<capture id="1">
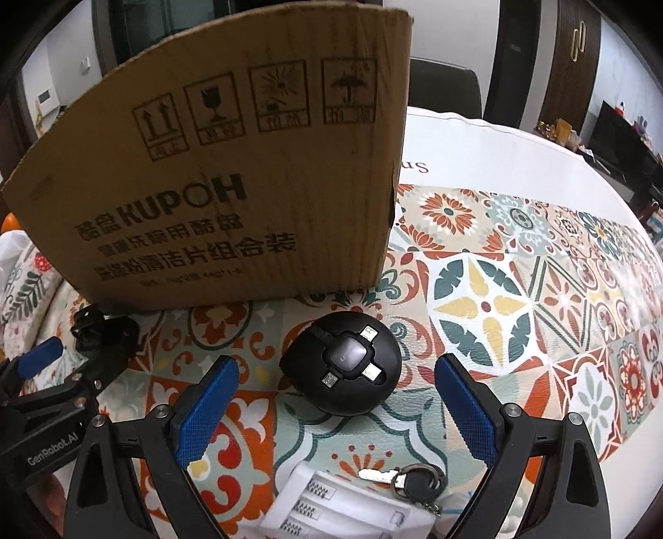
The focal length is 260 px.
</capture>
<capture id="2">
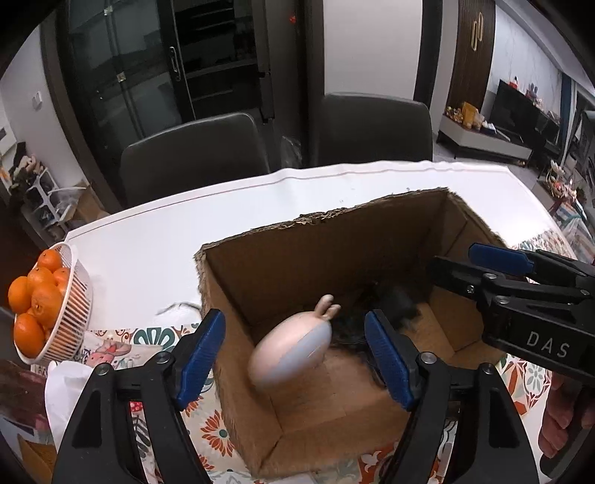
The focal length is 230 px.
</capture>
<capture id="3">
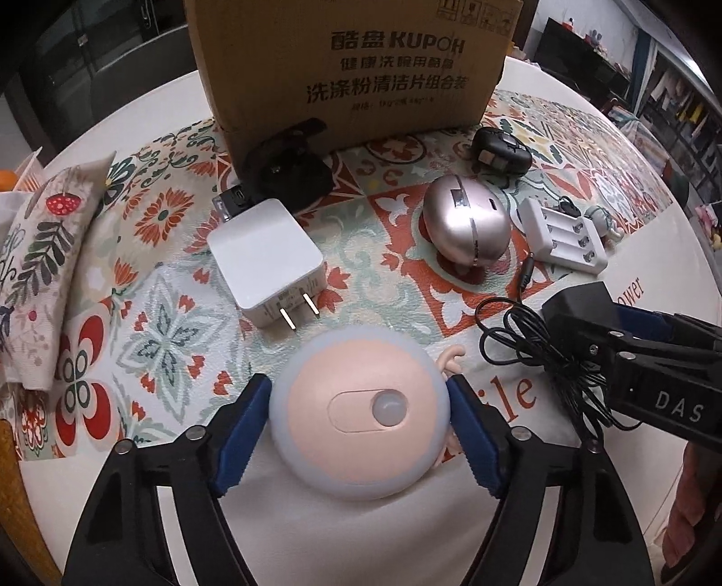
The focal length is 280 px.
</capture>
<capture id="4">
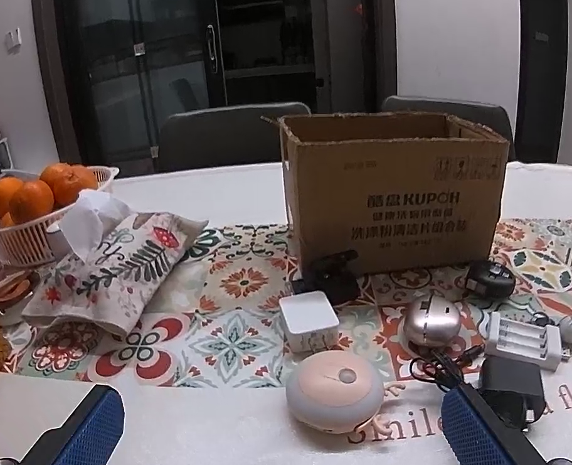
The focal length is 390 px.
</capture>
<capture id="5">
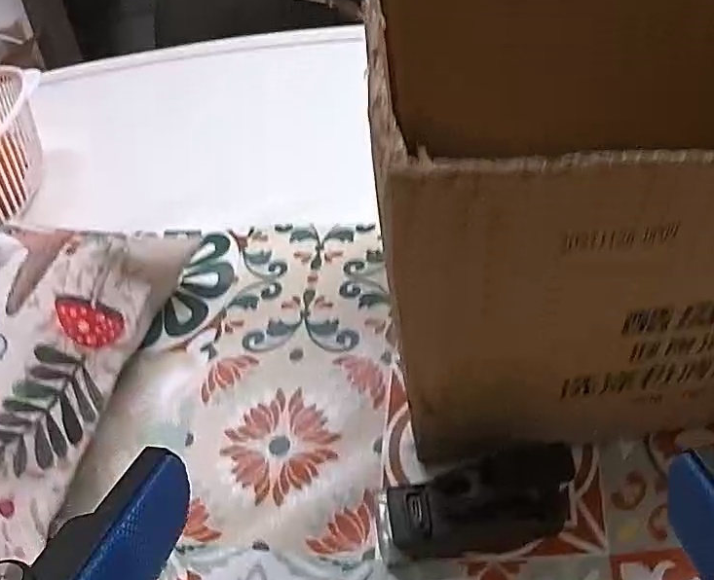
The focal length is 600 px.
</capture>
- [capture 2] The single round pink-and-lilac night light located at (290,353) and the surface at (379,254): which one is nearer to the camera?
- the single round pink-and-lilac night light located at (290,353)
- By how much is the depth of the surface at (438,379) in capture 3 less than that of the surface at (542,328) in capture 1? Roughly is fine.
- 4 cm
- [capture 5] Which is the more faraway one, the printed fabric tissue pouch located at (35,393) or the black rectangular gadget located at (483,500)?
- the printed fabric tissue pouch
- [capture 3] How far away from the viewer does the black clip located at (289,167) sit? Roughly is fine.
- 13 cm
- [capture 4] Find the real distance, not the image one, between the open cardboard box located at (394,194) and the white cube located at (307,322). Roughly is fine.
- 15 cm
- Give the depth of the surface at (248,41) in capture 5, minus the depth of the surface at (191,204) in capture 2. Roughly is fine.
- 15 cm
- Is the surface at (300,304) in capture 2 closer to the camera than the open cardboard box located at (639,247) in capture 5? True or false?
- false
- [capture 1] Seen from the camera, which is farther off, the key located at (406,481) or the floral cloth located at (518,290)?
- the floral cloth
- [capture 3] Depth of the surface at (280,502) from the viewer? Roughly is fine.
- 10 cm
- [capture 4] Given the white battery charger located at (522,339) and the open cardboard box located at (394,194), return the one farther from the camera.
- the open cardboard box
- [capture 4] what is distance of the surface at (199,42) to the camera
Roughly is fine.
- 149 cm
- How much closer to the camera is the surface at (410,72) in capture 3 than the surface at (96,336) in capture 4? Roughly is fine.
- 21 cm
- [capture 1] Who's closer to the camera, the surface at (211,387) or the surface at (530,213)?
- the surface at (211,387)
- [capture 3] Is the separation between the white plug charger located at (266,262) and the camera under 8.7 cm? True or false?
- false
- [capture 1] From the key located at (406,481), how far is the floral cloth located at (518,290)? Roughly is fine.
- 15 cm
